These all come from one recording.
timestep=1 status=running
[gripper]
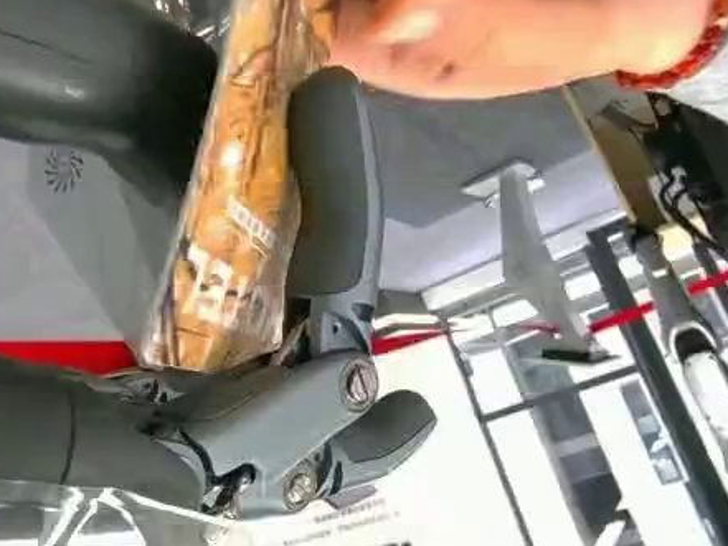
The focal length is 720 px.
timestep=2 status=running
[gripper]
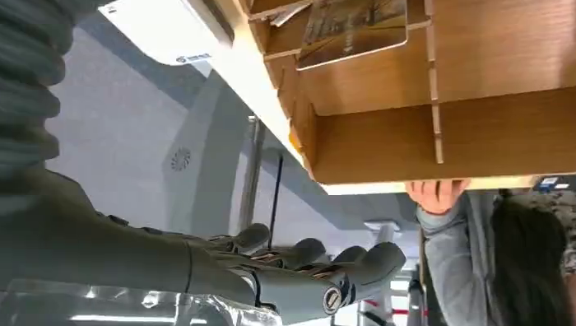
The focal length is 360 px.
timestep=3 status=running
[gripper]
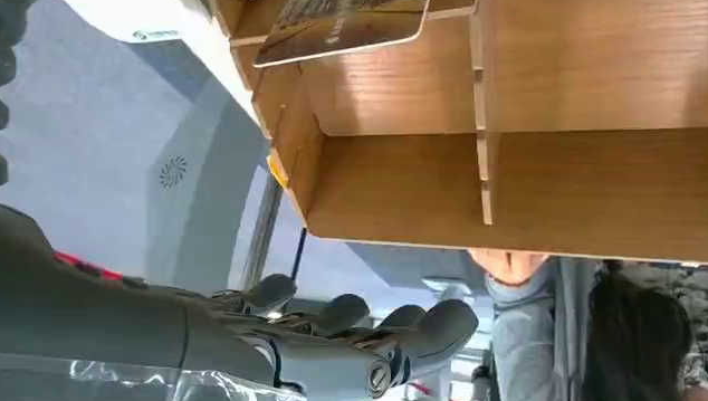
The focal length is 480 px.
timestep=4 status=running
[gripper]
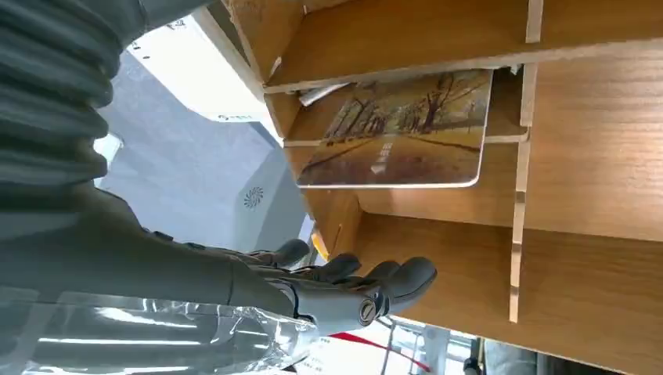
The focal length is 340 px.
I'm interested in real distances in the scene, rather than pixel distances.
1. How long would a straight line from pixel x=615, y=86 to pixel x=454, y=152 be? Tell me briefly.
Straight line: 0.3 feet.
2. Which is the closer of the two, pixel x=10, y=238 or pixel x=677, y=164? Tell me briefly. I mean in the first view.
Pixel x=677, y=164 is closer.
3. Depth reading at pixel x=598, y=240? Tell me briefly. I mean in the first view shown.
Roughly 18.5 feet from the viewpoint.
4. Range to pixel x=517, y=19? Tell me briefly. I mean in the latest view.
Close to 0.3 feet.
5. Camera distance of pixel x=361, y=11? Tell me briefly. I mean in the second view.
0.6 feet, roughly.
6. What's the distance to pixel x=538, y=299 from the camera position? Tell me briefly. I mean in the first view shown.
Approximately 11.3 feet.
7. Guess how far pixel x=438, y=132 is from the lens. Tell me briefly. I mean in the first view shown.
9.4 feet or so.
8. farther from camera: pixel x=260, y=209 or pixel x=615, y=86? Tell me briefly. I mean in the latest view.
Pixel x=260, y=209 is deeper.
